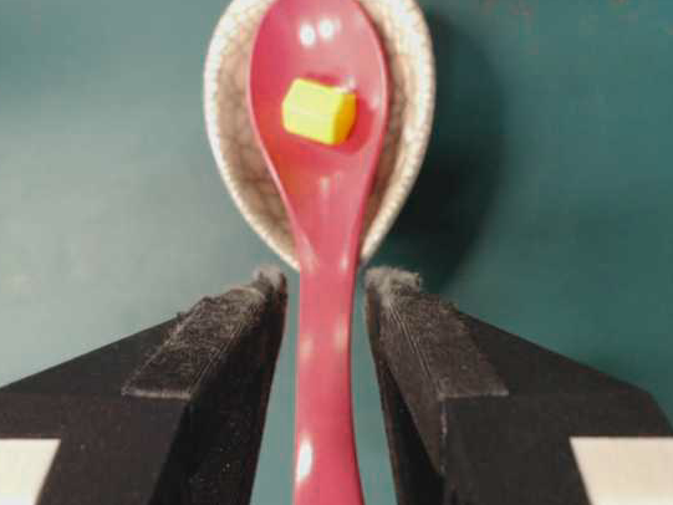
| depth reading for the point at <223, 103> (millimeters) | 222 |
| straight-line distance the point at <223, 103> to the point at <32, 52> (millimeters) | 90 |
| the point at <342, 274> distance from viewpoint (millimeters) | 196 |
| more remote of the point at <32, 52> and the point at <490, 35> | point at <32, 52> |
